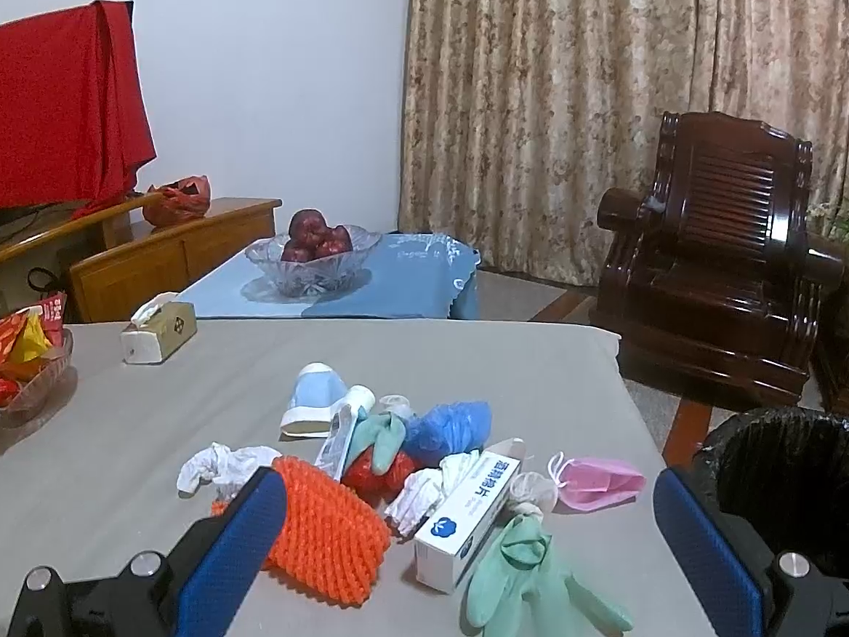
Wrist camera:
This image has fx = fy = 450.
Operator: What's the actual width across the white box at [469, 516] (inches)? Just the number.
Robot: 1.5
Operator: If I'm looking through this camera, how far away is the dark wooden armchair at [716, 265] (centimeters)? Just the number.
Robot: 166.5
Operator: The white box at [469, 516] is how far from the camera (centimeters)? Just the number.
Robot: 28.7
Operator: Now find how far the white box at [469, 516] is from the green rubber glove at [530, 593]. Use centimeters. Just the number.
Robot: 7.1
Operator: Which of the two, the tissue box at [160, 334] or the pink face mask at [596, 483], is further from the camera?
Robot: tissue box
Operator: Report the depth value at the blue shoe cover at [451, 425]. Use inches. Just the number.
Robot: 14.6
